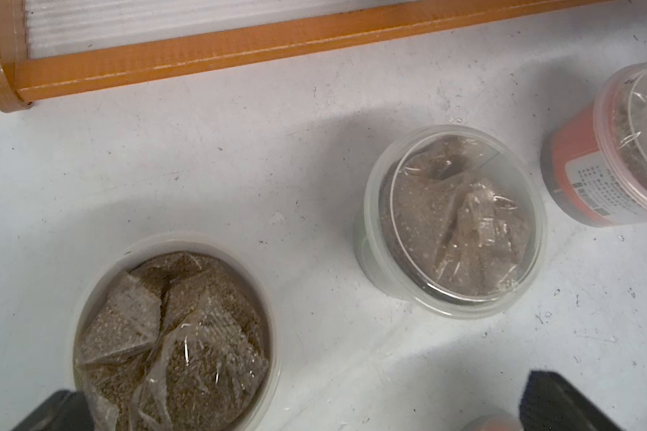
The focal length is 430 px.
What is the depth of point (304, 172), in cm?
24.1
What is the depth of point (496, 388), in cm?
22.2
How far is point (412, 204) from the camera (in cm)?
18.3
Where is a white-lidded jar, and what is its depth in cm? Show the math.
Pixel: (450, 228)
Endpoints: (366, 187), (542, 253)
Size in pixels = √((542 - 366)² + (253 - 187)²) = 188 px
Physical size ≈ 7.5 cm
Depth = focal length × physical size / size in pixels = 430 × 7.5 / 188 = 17.2 cm
